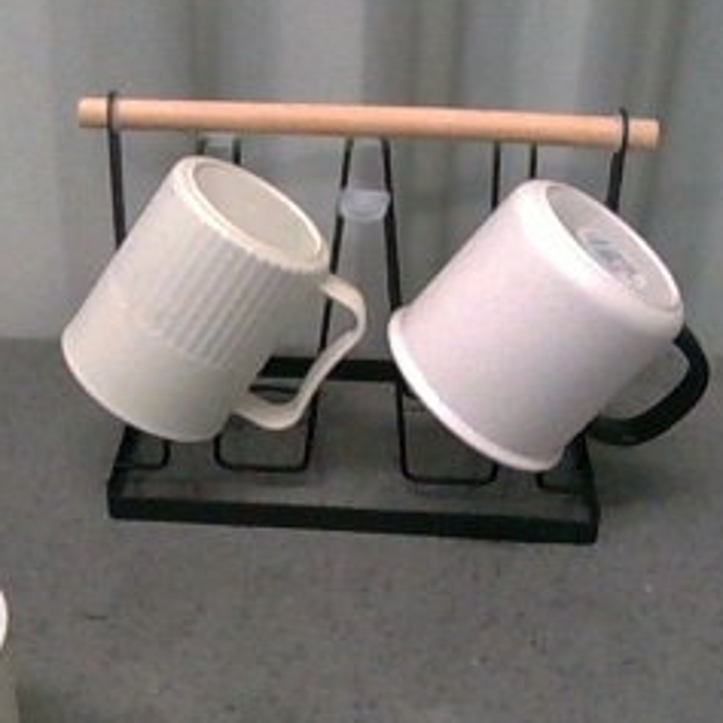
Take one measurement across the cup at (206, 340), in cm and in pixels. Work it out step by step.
True size ≈ 11.5 cm
Edges: (146, 429), (298, 207)
Size in the image = √((298 − 146)² + (429 − 207)²) = 269 px
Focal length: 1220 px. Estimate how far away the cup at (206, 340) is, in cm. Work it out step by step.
Depth = focal length × true size / size in the image = 1220 × 11.5 / 269 = 52.2 cm
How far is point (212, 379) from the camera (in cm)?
50.4
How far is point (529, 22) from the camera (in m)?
0.631
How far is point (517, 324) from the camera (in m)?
0.472
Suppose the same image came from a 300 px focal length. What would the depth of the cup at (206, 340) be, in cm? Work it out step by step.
Depth = focal length × true size / size in the image = 300 × 11.5 / 269 = 12.8 cm
